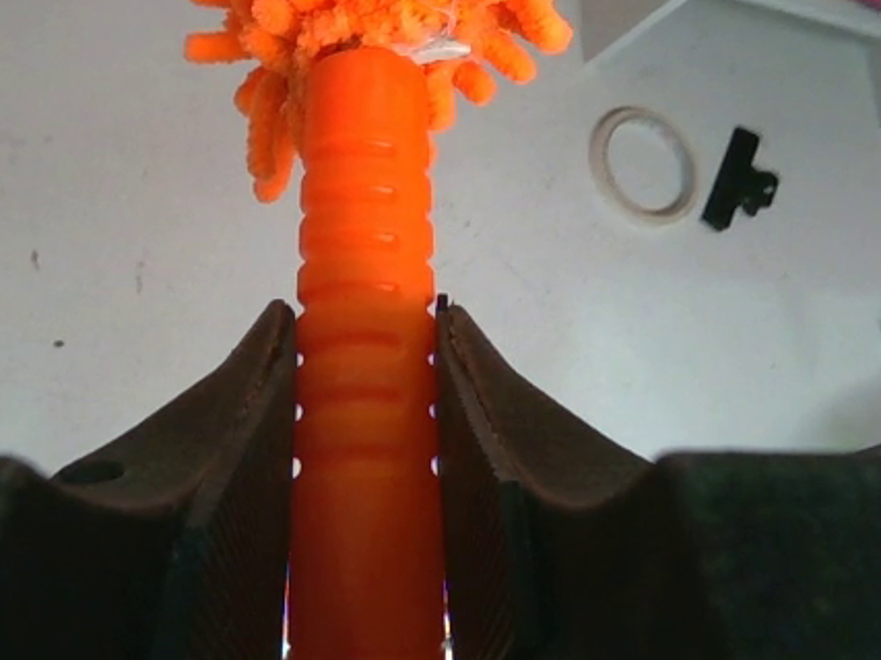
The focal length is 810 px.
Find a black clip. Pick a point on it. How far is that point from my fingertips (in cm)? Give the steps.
Where the fingertips would meet: pixel (366, 321), depth ≈ 14.9 cm
Black clip: pixel (743, 188), depth ≈ 63.2 cm
Forward = object depth - fingertip depth = 63.2 - 14.9 = 48.3 cm
Right of the fingertips ≈ 29.0 cm
Down from the fingertips ≈ -4.5 cm
Distance = √(forward² + right² + down²) = √(48.3² + 29.0² + (-4.5)²) = 56.5 cm
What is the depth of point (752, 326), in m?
0.608
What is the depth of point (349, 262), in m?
0.136
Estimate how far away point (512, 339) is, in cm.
53.2
